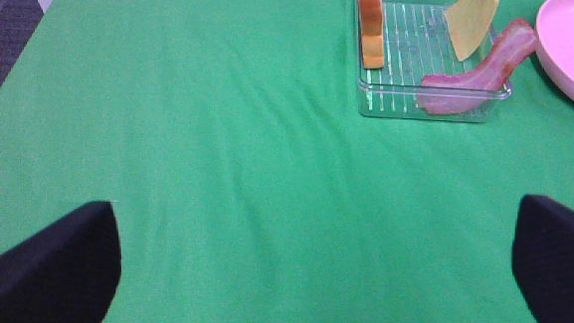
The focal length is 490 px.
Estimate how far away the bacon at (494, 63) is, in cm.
41.3
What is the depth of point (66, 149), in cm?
42.3
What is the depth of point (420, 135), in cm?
45.3
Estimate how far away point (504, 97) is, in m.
0.440
